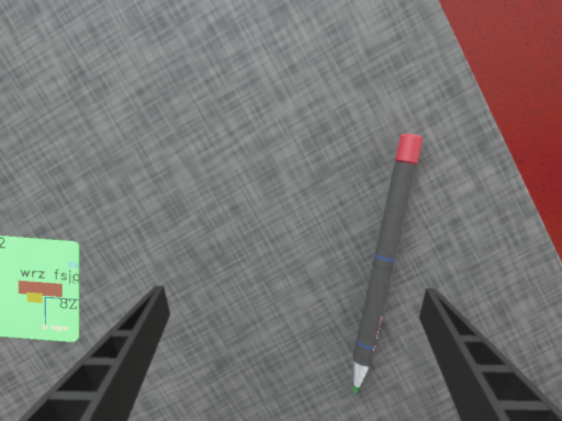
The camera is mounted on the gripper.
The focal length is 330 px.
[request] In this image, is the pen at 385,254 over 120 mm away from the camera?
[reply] Yes.
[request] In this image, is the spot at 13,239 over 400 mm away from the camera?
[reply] No.
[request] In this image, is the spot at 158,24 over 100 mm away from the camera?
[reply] Yes.
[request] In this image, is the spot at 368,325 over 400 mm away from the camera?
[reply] No.
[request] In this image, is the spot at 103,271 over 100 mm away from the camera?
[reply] Yes.
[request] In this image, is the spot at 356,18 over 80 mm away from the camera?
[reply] Yes.
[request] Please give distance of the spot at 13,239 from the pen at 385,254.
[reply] About 187 mm.
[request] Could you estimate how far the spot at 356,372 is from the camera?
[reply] About 170 mm.
